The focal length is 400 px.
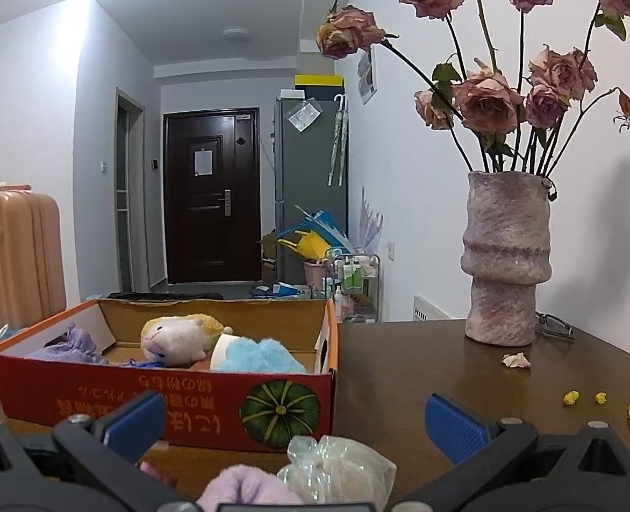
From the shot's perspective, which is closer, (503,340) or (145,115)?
(503,340)

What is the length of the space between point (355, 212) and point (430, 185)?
1407mm

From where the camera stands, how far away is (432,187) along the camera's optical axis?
1.370 meters

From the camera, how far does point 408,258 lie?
165.3 cm

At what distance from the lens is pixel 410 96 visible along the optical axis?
154.2cm

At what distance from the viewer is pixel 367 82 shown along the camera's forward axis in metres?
2.156

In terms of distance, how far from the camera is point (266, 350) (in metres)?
0.327

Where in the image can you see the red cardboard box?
[167, 397]

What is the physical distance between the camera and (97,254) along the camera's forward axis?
2862mm

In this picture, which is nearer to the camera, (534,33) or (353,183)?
(534,33)

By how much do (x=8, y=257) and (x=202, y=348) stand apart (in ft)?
1.083

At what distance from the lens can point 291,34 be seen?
11.702ft

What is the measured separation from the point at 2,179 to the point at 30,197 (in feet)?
8.817

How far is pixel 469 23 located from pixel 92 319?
116.3 centimetres

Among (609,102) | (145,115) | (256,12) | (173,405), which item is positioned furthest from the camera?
(145,115)

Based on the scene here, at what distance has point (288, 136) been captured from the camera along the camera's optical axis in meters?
2.988

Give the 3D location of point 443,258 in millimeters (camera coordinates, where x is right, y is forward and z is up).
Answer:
(428, 1288, -4)

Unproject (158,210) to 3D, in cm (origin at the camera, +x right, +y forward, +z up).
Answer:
(-183.3, 445.8, 57.2)
